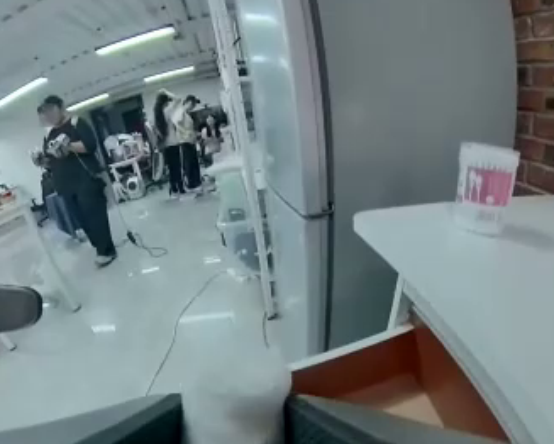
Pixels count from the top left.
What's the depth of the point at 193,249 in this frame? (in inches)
78.6 inches
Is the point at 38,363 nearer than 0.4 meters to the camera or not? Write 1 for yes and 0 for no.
0
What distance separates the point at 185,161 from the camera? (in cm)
346.5 centimeters
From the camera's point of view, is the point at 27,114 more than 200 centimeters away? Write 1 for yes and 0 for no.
1
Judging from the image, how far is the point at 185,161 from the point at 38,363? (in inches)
119.6 inches
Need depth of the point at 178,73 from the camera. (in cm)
362.7 centimeters
